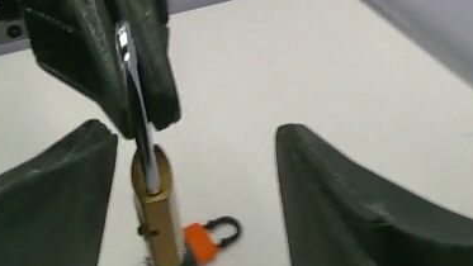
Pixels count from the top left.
| the brass padlock @ <152, 204> lateral side relative to the gripper | Left |
| lens-to-brass padlock @ <152, 204> distance | 14.5 cm |
